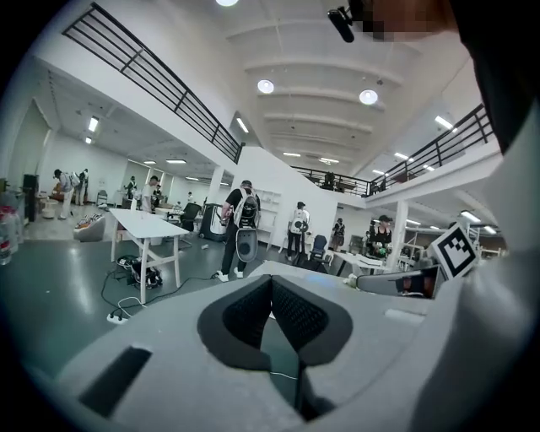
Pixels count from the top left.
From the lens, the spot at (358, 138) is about 5.156 meters away.
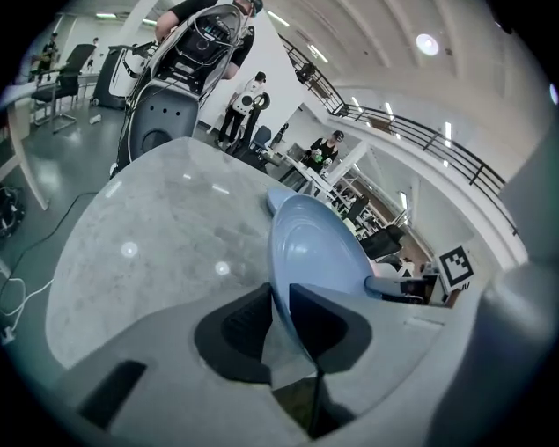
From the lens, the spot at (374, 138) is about 2.733 meters away.
